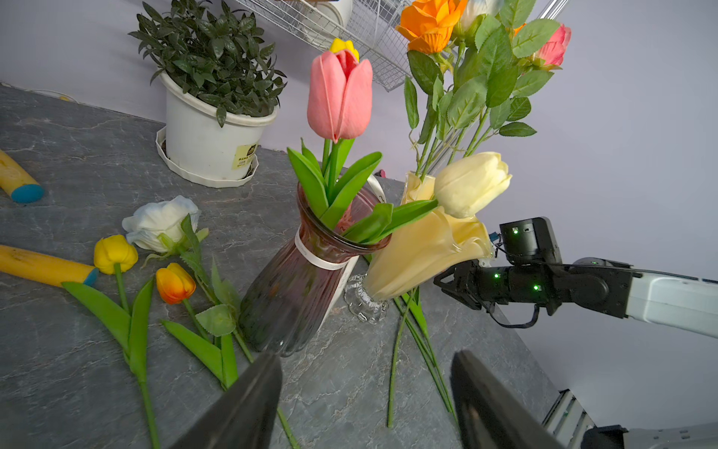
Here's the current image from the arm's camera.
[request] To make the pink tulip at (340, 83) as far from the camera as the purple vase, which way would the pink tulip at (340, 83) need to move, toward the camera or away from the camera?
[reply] Away from the camera.
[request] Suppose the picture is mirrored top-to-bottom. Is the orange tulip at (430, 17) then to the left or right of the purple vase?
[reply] Right.
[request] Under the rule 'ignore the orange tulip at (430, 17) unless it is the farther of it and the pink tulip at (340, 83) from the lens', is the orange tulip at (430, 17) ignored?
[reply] No.
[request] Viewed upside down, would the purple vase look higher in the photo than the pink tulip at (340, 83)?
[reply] Yes.
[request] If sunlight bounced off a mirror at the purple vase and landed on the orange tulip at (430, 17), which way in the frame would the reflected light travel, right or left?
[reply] Right.
